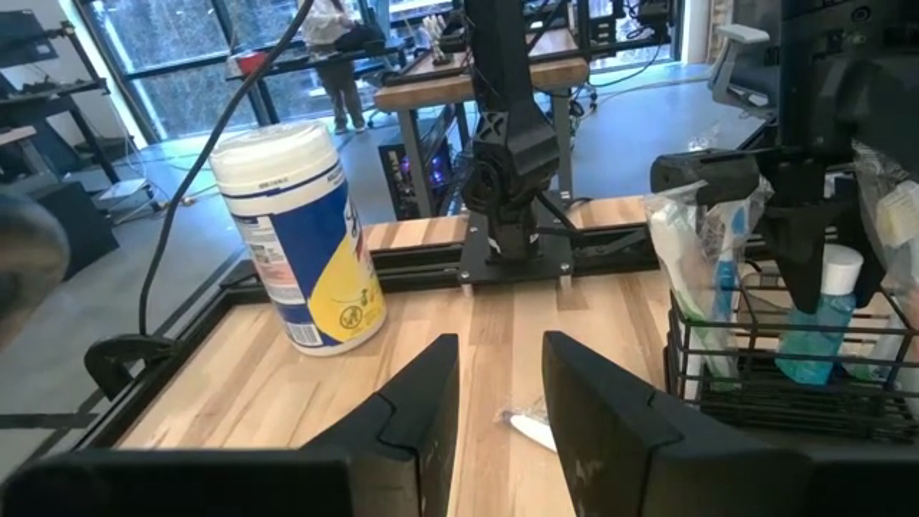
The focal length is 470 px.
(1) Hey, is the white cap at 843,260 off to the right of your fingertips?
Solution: Yep.
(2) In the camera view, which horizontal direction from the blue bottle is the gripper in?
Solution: left
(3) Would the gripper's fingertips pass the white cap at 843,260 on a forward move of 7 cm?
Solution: Nope.
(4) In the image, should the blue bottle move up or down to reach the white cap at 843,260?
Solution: up
